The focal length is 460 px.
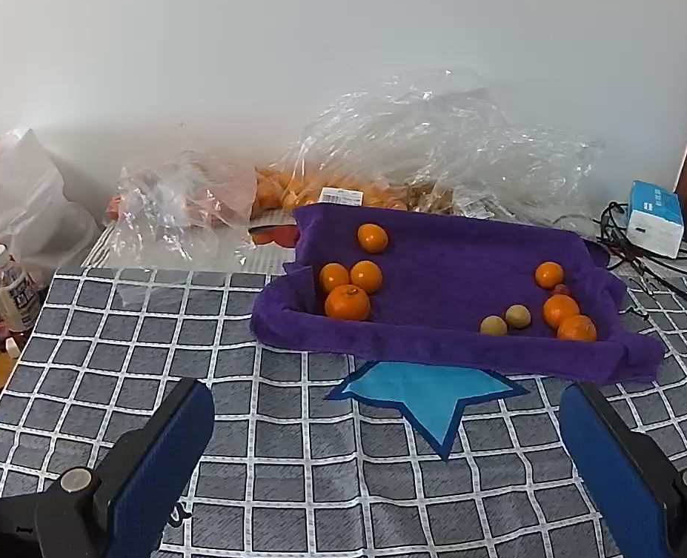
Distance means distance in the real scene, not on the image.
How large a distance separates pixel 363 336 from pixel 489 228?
24.4 centimetres

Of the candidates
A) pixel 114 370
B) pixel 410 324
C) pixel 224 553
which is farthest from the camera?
pixel 410 324

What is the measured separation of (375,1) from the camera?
0.533 meters

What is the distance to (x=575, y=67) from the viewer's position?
570mm

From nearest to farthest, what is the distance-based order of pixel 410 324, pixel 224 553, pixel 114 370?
pixel 224 553, pixel 114 370, pixel 410 324

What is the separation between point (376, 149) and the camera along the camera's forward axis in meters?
0.608

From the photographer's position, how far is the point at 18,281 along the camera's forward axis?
1.579 ft

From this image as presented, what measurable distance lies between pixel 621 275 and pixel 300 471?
461mm

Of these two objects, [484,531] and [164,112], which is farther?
[164,112]

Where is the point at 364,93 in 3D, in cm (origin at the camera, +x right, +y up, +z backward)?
(2.5, 24.6, -57.0)

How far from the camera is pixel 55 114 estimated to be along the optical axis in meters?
0.609

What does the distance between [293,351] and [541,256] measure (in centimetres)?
32.7

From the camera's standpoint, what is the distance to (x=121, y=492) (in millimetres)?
70

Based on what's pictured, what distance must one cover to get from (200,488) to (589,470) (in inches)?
11.20

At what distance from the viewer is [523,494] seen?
0.294 meters

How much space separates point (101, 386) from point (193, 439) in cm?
32.3

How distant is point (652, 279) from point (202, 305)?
0.560m

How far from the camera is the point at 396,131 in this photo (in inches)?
23.62

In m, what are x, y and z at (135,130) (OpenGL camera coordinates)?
(-0.329, 0.225, -0.632)

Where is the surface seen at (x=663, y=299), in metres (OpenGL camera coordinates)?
(0.406, -0.030, -0.478)

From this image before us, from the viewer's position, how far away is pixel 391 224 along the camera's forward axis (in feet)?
1.794
